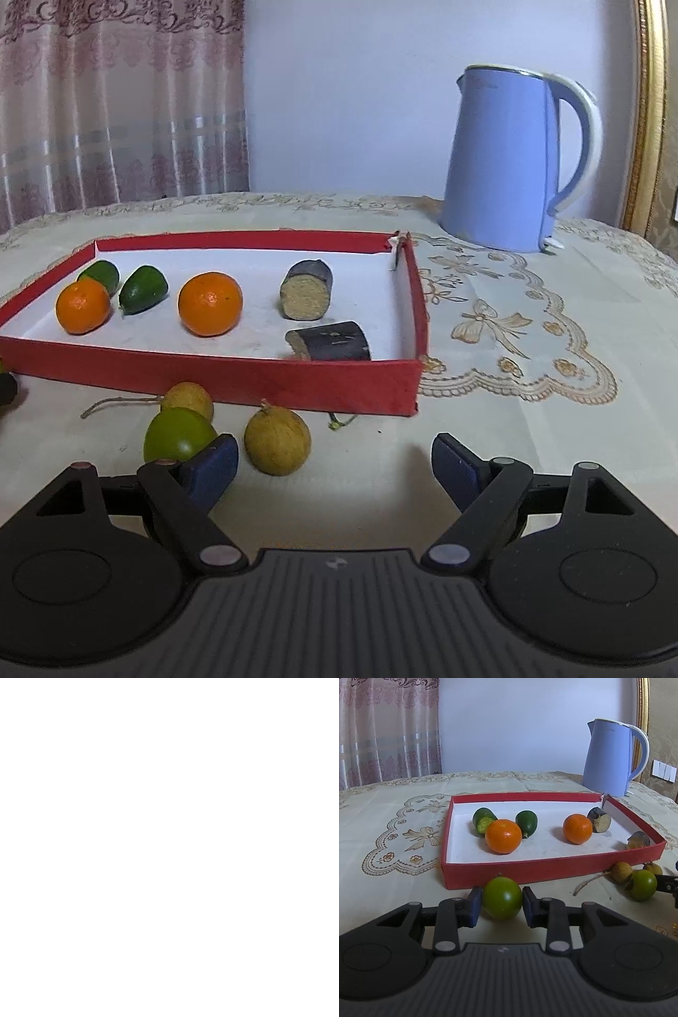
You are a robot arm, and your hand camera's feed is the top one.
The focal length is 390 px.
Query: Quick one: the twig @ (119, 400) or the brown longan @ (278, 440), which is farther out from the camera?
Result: The twig.
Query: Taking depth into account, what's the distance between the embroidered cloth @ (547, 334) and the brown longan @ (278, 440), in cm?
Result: 22.2 centimeters.
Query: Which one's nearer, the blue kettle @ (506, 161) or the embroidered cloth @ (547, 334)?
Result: The embroidered cloth.
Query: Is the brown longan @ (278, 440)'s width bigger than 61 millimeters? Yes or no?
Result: No.
